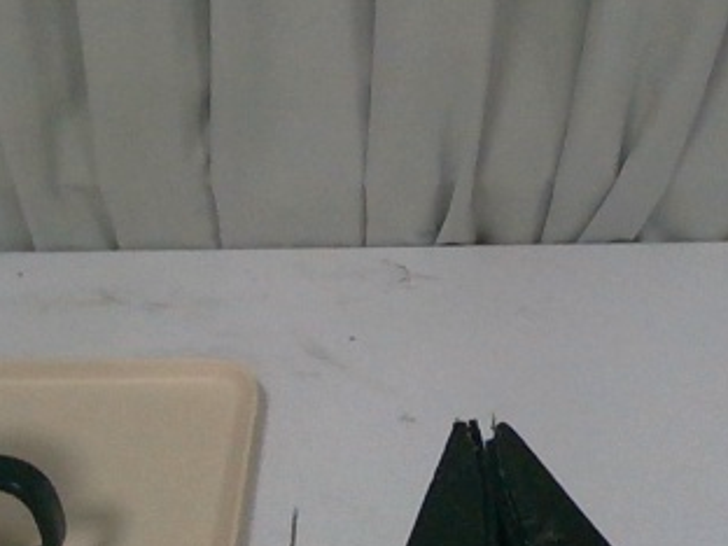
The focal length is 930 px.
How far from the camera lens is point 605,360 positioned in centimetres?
54.3

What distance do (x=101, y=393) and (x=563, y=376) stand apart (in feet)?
0.85

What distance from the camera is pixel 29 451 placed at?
1.589 ft

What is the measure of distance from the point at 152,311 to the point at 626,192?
317 millimetres

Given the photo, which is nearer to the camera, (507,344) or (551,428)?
(551,428)

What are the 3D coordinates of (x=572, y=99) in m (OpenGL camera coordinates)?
(0.130, 0.109, -0.574)

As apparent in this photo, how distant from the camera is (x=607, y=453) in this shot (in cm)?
48.0

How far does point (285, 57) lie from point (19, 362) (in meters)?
0.23

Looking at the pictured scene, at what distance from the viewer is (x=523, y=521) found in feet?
0.27

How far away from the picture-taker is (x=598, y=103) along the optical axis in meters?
0.57

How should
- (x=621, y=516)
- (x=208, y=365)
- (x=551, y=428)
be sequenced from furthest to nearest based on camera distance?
(x=208, y=365), (x=551, y=428), (x=621, y=516)

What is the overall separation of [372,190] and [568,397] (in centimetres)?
19.1

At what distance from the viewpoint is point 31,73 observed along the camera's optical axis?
0.56m

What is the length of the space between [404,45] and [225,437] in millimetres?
245

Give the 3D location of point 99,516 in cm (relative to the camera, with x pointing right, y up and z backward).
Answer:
(-12.6, -11.5, -44.6)

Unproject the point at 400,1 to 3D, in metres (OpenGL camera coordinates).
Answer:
(0.021, 0.155, -0.523)

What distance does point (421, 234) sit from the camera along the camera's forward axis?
644 mm

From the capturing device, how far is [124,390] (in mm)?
525

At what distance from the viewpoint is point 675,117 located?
56.9 centimetres

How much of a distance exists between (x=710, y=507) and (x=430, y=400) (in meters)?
0.15

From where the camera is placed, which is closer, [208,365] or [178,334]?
[208,365]

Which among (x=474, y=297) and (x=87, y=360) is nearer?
(x=87, y=360)

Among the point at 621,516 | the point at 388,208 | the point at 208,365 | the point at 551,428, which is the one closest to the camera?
the point at 621,516
